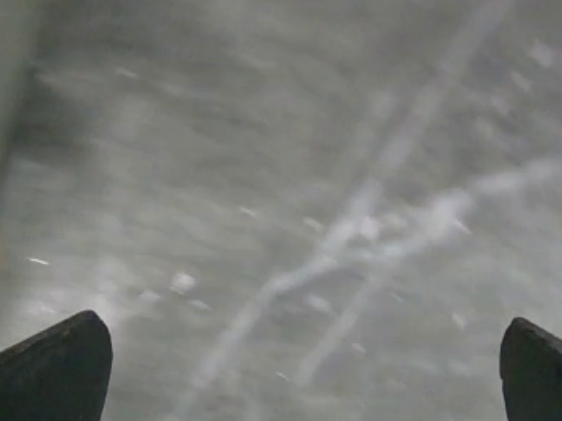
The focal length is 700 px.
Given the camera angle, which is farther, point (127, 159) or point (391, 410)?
point (391, 410)

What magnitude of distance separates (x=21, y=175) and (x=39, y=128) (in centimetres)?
1.7

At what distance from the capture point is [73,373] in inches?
5.11

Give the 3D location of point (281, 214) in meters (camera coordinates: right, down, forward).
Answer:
(0.000, 0.002, 0.242)

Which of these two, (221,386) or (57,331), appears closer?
(57,331)

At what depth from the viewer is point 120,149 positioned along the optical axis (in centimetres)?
23.5

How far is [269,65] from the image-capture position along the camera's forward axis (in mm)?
231

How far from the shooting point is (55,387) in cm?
12.2

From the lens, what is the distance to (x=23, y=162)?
0.771 ft

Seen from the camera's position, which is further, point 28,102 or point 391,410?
point 391,410

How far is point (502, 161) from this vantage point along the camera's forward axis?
0.790ft

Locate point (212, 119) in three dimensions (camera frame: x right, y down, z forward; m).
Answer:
(-0.022, -0.030, 0.234)

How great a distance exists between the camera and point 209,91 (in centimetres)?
23.2

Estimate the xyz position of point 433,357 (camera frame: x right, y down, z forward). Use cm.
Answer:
(5.7, 5.5, 25.6)

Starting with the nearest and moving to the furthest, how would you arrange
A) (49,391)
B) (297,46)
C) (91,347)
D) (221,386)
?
1. (49,391)
2. (91,347)
3. (297,46)
4. (221,386)

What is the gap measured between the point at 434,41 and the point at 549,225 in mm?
78

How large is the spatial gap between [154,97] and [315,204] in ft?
0.209

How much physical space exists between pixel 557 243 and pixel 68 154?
173mm

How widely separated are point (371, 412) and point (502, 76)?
13.1 centimetres

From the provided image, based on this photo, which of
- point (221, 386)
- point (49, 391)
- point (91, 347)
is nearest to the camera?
point (49, 391)

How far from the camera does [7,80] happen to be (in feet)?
0.752

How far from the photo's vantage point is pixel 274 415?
0.258 m
